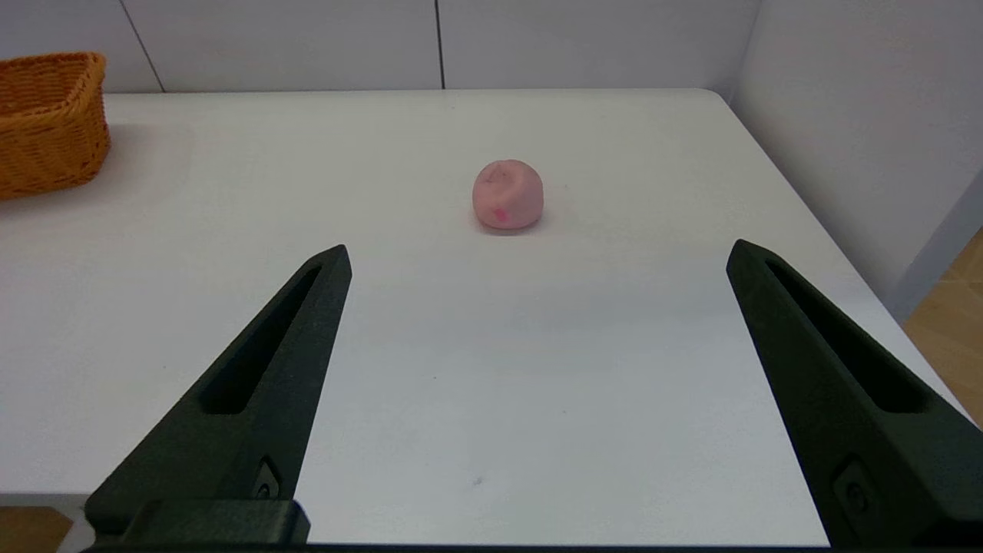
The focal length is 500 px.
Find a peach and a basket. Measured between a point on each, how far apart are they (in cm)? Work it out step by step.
Peach: at (507, 195), depth: about 40.6 cm
Basket: at (46, 122), depth: about 46.3 cm
Offset in the image plane: about 43.7 cm
Depth offset = 46.3 - 40.6 = 5.7 cm
Straight-line distance = sqrt(offset in the image plane^2 + depth offset^2) = sqrt(43.7^2 + 5.7^2) = 44.1 cm
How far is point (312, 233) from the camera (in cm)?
43.2
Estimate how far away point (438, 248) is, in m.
0.408
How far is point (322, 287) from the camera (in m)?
0.101
